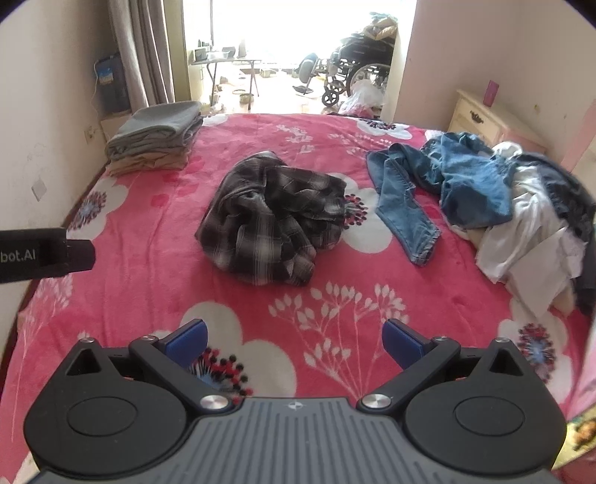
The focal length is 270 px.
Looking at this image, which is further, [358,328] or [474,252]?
[474,252]

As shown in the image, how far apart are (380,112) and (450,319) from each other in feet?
6.258

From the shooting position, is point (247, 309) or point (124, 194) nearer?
point (247, 309)

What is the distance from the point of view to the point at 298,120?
2.609 ft

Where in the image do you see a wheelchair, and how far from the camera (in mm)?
(358, 71), 1768 mm

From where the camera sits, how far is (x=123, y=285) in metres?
0.399

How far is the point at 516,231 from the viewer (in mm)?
423

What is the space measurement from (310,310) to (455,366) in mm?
322

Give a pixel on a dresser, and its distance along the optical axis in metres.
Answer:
[481, 119], 1.136 metres

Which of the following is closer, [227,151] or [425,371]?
[425,371]

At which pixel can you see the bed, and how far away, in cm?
(157, 268), 42.6 cm

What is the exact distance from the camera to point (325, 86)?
2028 millimetres

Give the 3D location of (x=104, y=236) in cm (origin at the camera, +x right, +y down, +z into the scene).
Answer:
(-39.2, -3.6, 46.7)

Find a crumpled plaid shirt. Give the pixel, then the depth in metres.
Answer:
(270, 223), 0.370 metres

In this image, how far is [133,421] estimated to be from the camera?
4.5cm

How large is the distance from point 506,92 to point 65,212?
2.686 metres

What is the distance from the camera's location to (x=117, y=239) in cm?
46.3

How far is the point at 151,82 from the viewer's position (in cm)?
127.6

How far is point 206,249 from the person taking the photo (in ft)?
1.392

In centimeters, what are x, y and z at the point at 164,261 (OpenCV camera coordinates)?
(-22.4, 1.2, 43.7)

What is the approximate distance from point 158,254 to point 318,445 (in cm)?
47.0
